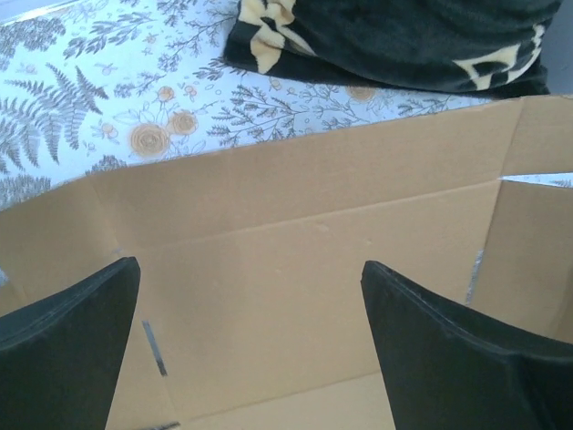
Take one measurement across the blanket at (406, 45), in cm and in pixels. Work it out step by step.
Physical size ≈ 37.2 cm
Endpoints: (225, 45), (541, 45)
Size in the image = 541 - 225 = 316 px
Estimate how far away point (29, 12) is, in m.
0.410
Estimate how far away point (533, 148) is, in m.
0.251
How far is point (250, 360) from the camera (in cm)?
30.8
